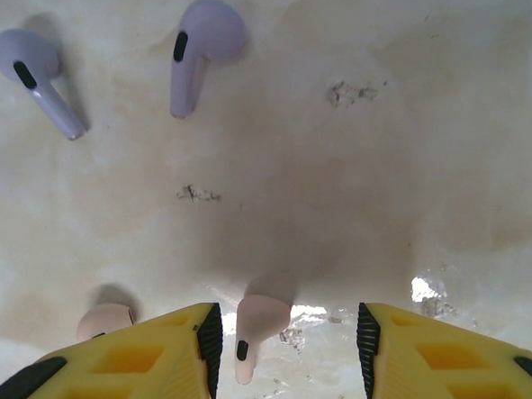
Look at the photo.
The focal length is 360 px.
> Measured only along the gripper's pointing direction, how far away from the fingertips is the lilac earbud @ 212,33?
About 3cm.
> What lateral correction lines the TCP up with the lilac earbud @ 212,33?
Left by 2cm.
